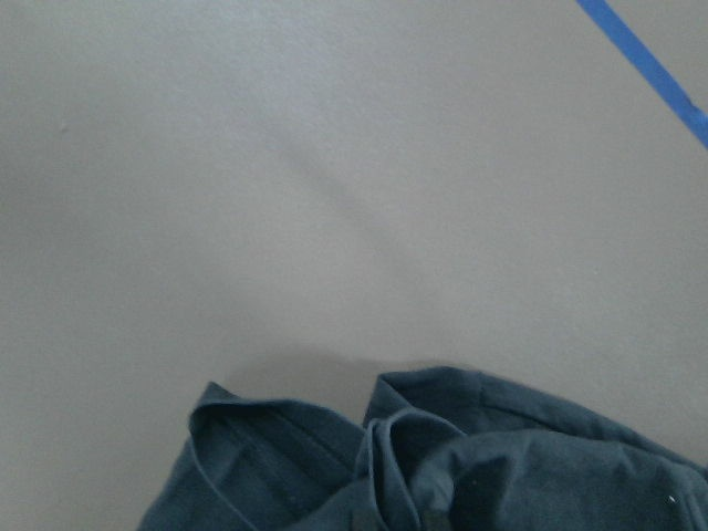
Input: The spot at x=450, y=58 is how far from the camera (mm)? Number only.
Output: 237
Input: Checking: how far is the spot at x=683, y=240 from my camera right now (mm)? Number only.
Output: 240
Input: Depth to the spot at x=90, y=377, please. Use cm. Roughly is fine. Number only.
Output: 24
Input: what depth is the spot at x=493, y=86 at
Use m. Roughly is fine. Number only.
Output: 0.24
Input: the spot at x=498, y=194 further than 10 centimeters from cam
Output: Yep
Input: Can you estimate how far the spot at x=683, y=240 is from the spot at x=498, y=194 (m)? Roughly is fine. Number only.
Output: 0.09
